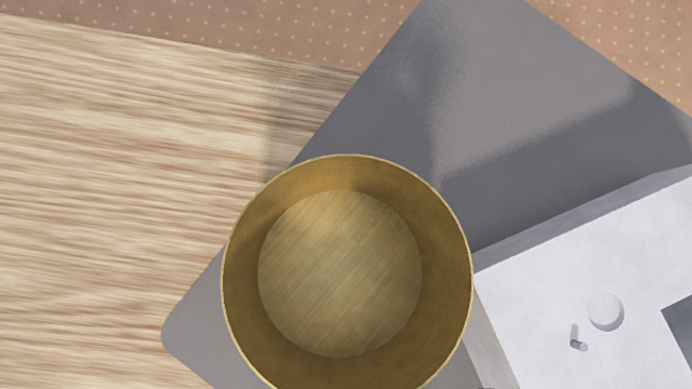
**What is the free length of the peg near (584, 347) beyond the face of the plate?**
0.9 cm

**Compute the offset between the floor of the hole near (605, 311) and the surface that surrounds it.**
0.3 cm

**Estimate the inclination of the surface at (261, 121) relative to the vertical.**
90°

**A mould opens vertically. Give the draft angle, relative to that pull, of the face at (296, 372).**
1°

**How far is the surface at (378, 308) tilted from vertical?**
90°

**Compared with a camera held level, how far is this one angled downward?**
80°

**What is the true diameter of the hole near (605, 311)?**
2.2 cm

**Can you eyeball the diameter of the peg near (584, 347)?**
0.5 cm

